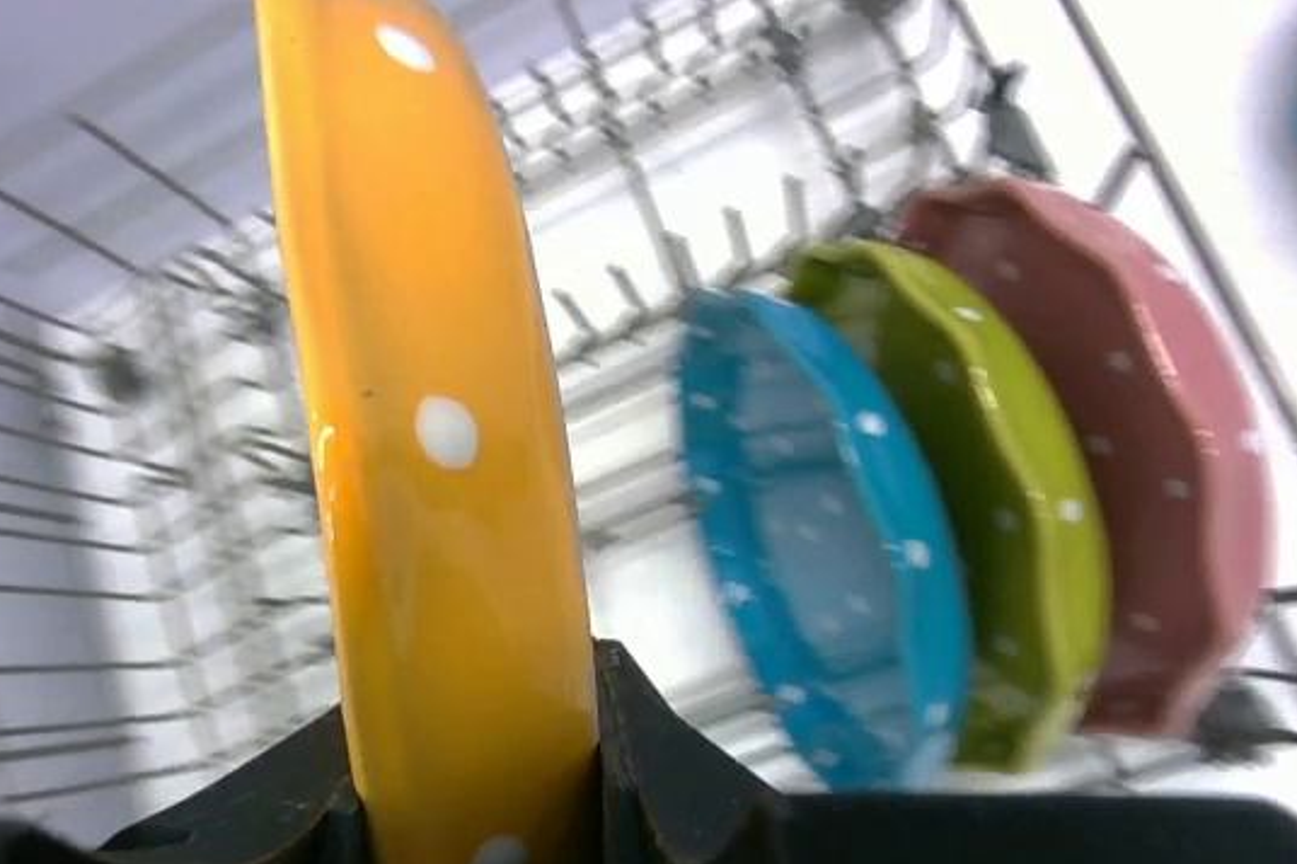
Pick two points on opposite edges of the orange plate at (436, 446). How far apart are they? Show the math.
Real size ≈ 2.5 cm
Edges: (318, 491), (568, 457)
Size in pixels = √((568 − 318)² + (491 − 457)²) = 252 px
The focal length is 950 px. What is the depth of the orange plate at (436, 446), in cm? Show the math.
Distance from the camera = focal length × real size ÷ size in pixels = 950 × 2.5 ÷ 252 = 9.4 cm
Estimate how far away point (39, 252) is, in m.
0.500
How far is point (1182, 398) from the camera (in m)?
0.227
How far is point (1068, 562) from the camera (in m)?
0.240
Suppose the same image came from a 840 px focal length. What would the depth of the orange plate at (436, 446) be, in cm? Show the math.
Distance from the camera = focal length × real size ÷ size in pixels = 840 × 2.5 ÷ 252 = 8.3 cm
